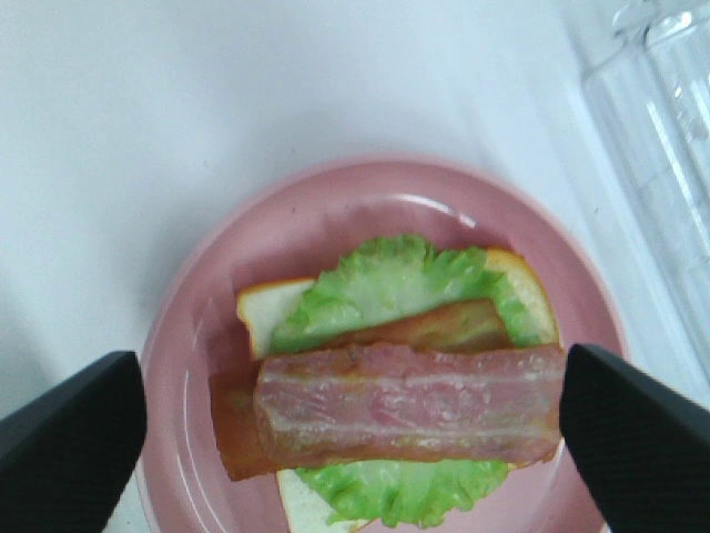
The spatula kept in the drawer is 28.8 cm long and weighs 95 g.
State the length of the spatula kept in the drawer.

28.8 cm

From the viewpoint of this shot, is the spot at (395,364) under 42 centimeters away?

yep

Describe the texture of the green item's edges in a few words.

ruffled and frilly

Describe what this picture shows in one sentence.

A pink plate on a white surface holds bread topped with lettuce and bacon-like strips, with two dark gripper fingers at the lower sides and a clear plastic object at the upper right.

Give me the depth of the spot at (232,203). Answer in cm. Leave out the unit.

24

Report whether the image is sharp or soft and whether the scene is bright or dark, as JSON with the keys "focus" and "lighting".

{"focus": "soft", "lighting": "bright"}

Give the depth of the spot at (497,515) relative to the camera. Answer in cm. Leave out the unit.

26

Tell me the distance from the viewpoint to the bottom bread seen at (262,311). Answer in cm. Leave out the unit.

22

